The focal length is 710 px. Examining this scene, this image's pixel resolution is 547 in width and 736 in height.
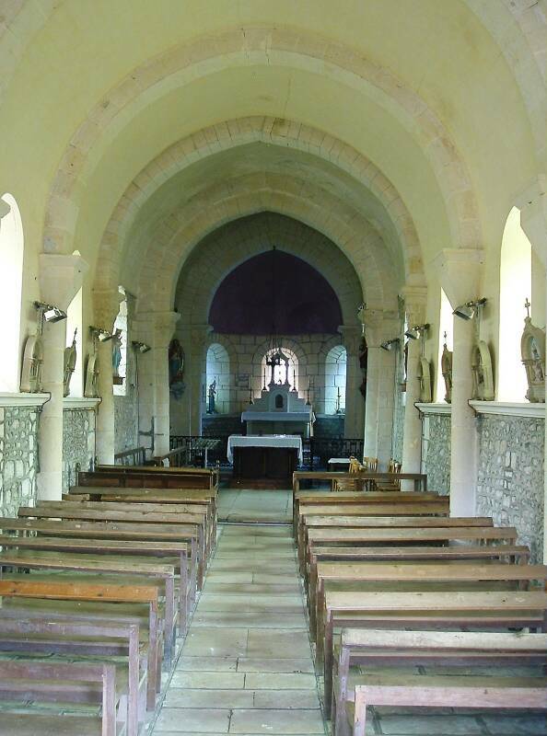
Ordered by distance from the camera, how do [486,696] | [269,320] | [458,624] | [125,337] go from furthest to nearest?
[269,320], [125,337], [458,624], [486,696]

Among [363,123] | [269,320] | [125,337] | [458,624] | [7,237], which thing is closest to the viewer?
[458,624]

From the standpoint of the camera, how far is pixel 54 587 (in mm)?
4320

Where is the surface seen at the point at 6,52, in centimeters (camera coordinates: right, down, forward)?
(-221, -261, 584)

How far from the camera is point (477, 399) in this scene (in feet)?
26.5

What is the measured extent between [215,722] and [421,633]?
1.52m

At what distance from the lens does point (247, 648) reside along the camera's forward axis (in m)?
5.54

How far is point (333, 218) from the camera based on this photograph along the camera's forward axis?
14.4 metres

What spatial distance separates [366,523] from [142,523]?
2208 millimetres

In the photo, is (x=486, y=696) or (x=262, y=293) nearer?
(x=486, y=696)

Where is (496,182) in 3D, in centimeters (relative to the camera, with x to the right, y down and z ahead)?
(239, -198, 755)

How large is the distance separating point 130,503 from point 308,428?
1185 cm

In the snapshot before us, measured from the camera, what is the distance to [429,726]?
13.3ft

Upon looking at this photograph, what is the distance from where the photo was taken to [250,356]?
75.2 feet

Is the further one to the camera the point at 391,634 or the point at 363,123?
the point at 363,123

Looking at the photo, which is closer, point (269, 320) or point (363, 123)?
point (363, 123)

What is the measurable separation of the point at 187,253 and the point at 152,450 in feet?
13.7

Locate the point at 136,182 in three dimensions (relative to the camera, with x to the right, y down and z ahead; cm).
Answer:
(-216, -293, 1115)

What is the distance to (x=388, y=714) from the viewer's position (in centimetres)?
414

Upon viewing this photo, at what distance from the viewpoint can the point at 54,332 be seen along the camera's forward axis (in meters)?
8.34

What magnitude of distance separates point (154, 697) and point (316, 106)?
852 cm

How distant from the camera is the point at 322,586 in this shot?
4801 millimetres

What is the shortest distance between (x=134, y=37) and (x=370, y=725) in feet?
24.2
